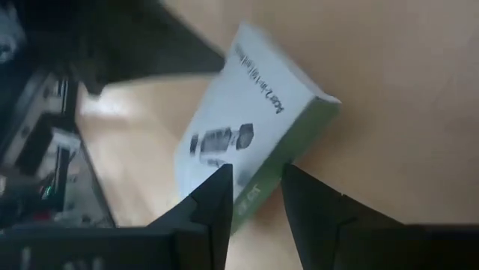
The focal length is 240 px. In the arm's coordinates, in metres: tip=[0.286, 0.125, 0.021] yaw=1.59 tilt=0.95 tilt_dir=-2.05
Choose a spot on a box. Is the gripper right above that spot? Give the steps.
Box: pixel (265, 112)
Where the gripper would land: (263, 175)
Offset right in the image ≈ 0.000 m
Offset up in the image ≈ 0.028 m
Image right, in the arm's axes = (cos(yaw), sin(yaw)) = (cos(1.59), sin(1.59)) = (-0.019, 1.000)
Image up, in the arm's axes = (-sin(yaw), cos(yaw)) = (-1.000, -0.019)
Move = offset right * image right + offset up * image up = 0.000 * (-0.019, 1.000) + 0.028 * (-1.000, -0.019) = (-0.028, -0.001) m
New position = tip + move = (0.286, 0.125) + (-0.028, -0.001) = (0.258, 0.124) m
Distance to move = sqrt((-0.028)^2 + (-0.001)^2) = 0.028 m
Lined up (within 0.02 m)? 0.028 >= 0.02, so no
